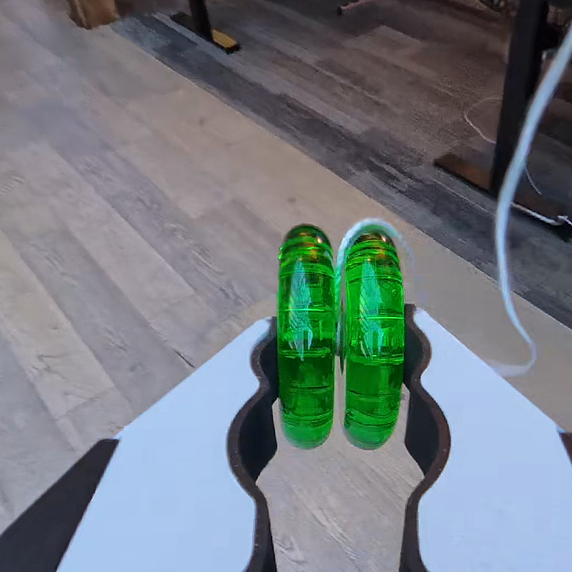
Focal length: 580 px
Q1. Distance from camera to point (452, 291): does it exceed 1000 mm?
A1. yes

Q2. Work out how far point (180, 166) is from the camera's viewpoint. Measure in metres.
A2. 2.254 m

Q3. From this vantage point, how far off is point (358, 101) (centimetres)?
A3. 247.0 cm

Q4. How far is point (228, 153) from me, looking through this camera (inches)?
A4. 89.7 in

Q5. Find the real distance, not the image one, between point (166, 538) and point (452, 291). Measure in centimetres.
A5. 160.4 cm

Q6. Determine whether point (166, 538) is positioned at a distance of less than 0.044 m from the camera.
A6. no

